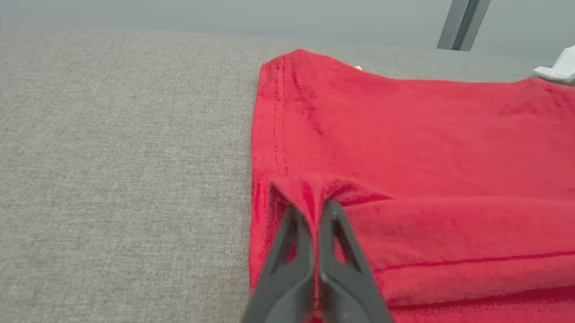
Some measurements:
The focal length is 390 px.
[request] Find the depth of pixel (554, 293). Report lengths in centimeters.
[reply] Looks like 14.3 centimeters.
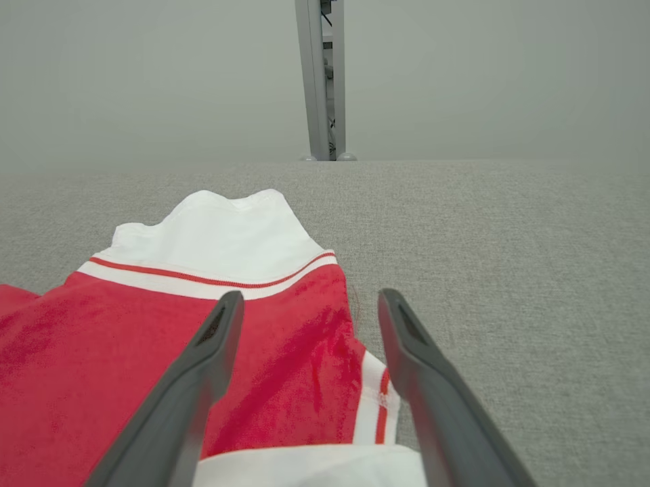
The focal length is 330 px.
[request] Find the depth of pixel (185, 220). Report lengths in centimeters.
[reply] Looks like 23.1 centimeters.
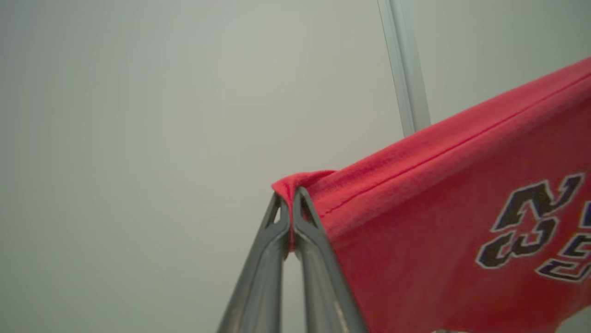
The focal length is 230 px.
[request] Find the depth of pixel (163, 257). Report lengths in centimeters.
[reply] Looks like 41.3 centimeters.
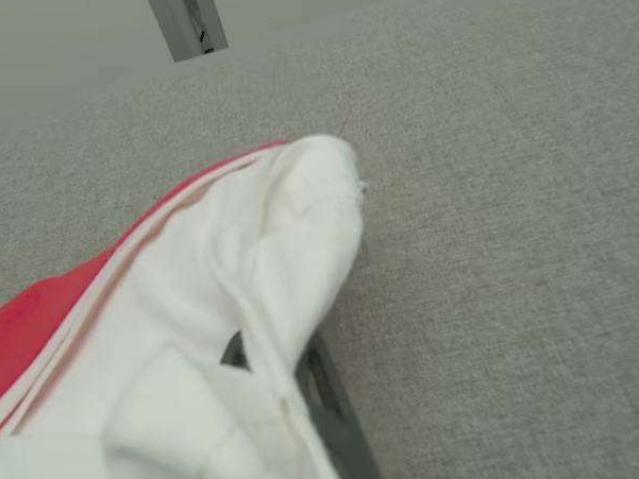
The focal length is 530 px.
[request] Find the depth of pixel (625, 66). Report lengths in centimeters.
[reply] Looks like 22.3 centimeters.
